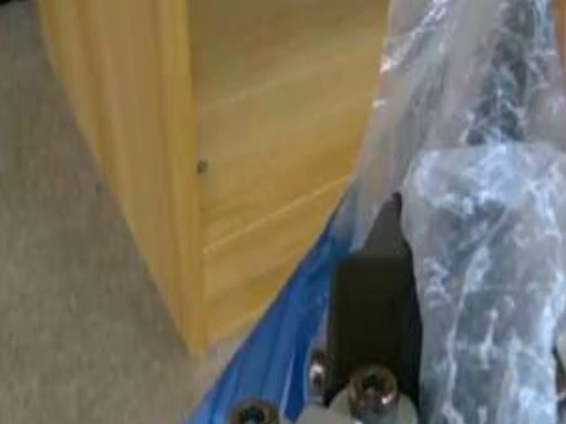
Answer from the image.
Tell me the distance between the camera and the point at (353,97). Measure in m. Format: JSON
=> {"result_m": 0.70}
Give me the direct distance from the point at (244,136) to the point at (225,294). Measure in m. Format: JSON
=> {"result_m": 0.15}
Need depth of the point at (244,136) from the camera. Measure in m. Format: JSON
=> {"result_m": 0.63}
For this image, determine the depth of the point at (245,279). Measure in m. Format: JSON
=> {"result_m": 0.55}
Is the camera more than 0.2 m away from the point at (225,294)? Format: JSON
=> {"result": true}
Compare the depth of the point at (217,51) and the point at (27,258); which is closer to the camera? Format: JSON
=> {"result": "point at (27,258)"}
